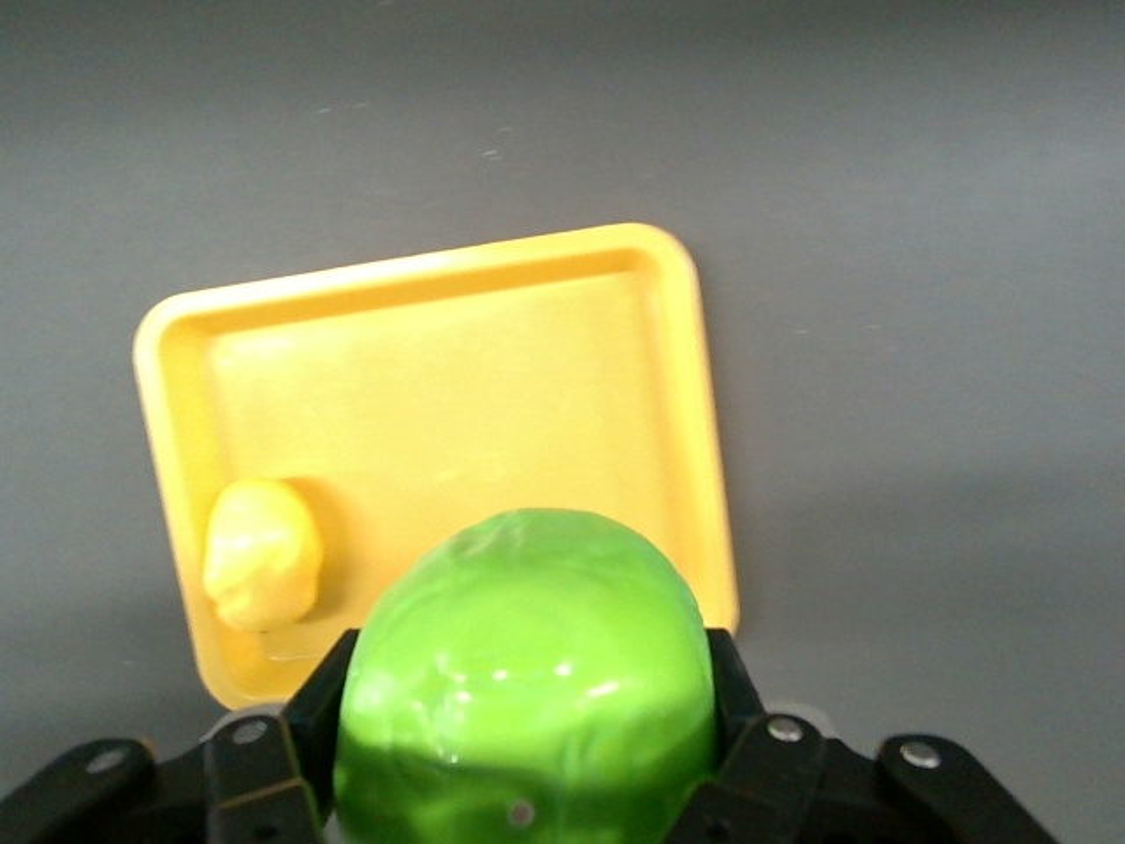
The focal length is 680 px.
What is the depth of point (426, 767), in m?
0.107
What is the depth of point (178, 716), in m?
0.444
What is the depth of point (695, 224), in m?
0.405
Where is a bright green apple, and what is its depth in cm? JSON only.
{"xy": [524, 677], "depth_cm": 11.0}
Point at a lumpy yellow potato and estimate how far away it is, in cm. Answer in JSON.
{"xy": [261, 554], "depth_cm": 36.5}
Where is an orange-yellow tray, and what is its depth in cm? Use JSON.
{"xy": [457, 380], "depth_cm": 41.5}
